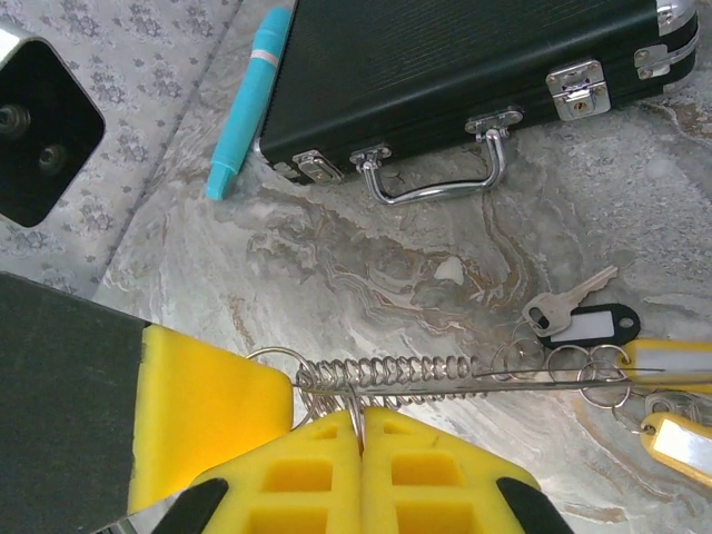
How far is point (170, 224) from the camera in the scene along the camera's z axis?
0.548 m

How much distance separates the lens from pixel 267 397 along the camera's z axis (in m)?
0.103

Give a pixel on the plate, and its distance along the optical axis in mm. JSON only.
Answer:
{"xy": [501, 384], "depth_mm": 234}

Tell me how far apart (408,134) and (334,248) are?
0.109 meters

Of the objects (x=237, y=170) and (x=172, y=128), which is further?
(x=172, y=128)

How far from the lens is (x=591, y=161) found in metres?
0.254

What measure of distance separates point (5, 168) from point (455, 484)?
13.2cm

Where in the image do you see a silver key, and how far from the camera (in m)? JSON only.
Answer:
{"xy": [562, 306], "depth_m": 0.235}

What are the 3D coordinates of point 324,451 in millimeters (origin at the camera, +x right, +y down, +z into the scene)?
(-6, 31, 72)

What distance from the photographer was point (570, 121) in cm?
27.2

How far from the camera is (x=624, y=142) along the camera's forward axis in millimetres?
246

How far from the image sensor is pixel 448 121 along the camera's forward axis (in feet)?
0.922

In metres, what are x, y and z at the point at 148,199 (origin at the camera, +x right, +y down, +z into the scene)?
(-0.300, -0.097, 0.620)

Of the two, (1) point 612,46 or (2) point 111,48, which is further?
(2) point 111,48

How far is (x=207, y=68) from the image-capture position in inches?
28.00

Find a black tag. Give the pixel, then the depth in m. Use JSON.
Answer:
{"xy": [601, 325], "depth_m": 0.220}

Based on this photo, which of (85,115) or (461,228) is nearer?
(85,115)

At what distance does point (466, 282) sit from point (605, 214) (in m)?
0.086

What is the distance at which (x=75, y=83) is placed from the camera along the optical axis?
12.3 cm

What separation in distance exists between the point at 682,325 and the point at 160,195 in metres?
0.597
